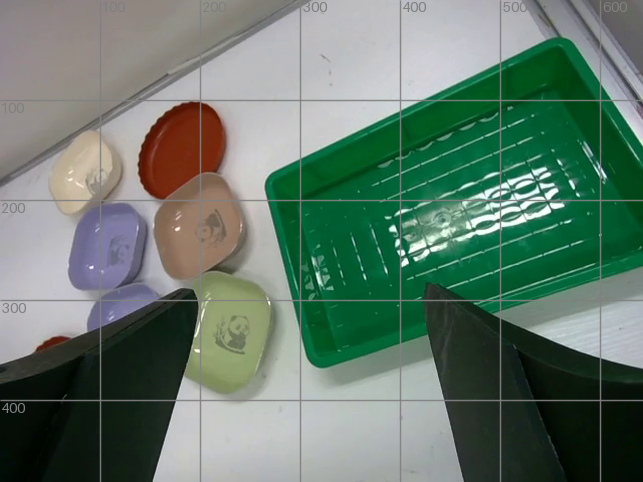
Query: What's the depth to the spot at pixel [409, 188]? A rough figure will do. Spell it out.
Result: Forty-nine centimetres
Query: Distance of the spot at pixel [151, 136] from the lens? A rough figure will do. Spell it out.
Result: Sixty-eight centimetres
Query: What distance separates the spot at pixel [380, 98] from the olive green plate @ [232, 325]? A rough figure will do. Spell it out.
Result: Thirty-seven centimetres
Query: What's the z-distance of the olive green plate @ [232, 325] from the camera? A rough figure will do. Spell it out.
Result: Fifty-four centimetres
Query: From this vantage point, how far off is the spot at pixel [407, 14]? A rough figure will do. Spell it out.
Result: Fifty-six centimetres
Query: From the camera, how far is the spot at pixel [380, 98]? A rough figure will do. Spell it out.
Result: Fifty-four centimetres
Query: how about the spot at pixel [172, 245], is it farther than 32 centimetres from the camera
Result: Yes
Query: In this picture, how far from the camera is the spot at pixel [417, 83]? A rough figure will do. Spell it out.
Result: Fifty-three centimetres
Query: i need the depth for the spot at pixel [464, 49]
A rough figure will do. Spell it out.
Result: Fifty-one centimetres
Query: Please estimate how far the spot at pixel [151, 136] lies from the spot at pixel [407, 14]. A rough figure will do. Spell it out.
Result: Forty-five centimetres
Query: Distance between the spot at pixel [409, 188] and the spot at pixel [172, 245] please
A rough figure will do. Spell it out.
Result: Thirty-six centimetres
